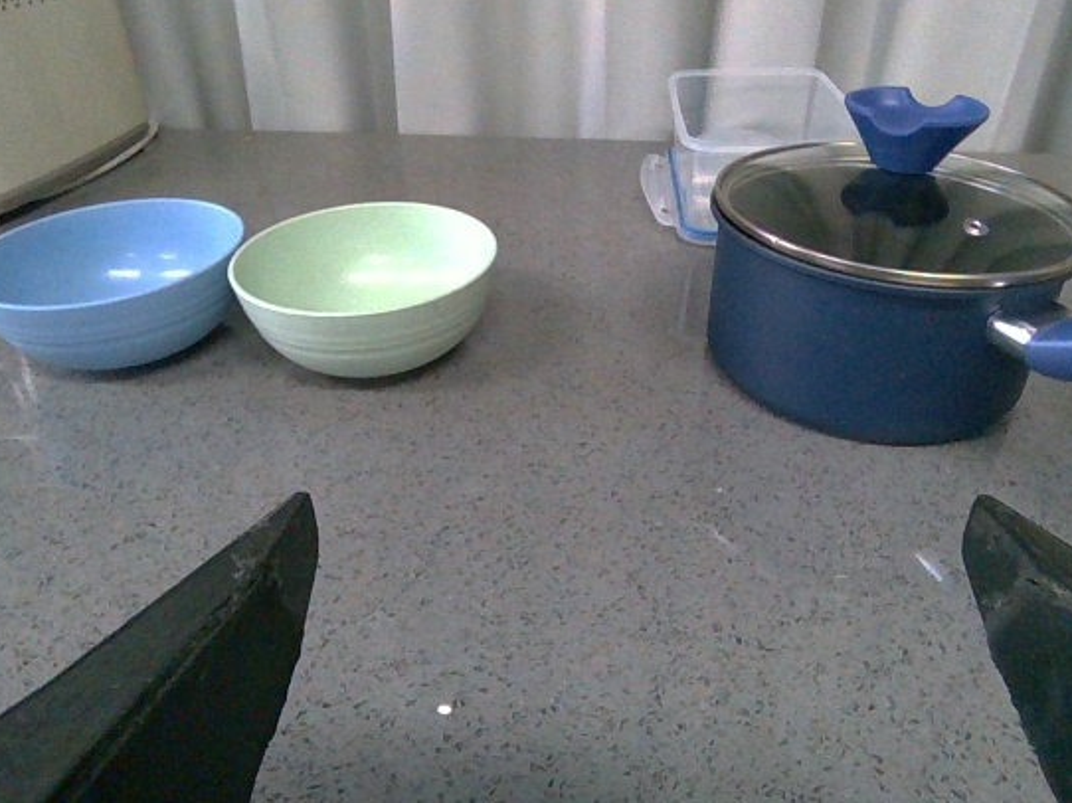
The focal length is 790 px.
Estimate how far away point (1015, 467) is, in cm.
34.5
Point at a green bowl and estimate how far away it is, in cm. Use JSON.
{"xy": [364, 289], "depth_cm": 46.0}
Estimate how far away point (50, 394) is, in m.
0.393
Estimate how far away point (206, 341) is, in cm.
43.6
